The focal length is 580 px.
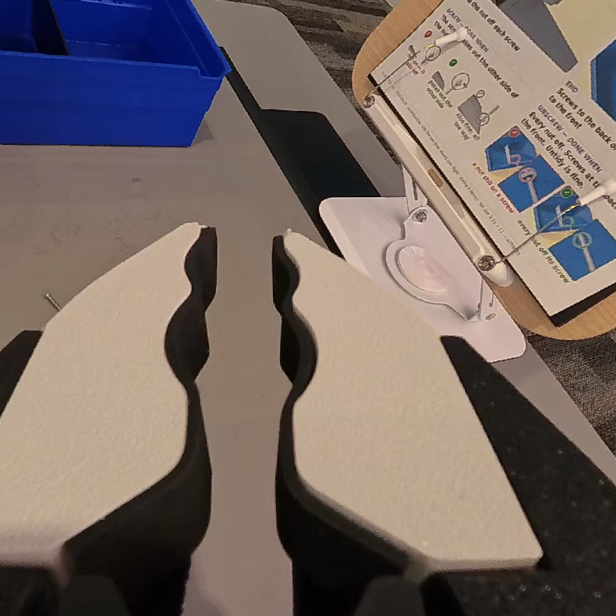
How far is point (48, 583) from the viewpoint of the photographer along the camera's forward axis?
59 millimetres

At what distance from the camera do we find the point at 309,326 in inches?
3.77

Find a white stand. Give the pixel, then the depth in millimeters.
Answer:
[414, 264], 618 millimeters

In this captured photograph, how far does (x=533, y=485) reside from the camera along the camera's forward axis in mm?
75

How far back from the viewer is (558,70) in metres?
0.436

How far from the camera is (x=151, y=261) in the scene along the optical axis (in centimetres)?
10.8

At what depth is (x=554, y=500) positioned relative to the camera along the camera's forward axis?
0.241ft

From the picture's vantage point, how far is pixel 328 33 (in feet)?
9.158

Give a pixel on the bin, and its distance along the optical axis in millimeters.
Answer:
[42, 86], 457 millimeters

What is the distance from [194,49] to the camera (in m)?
0.580
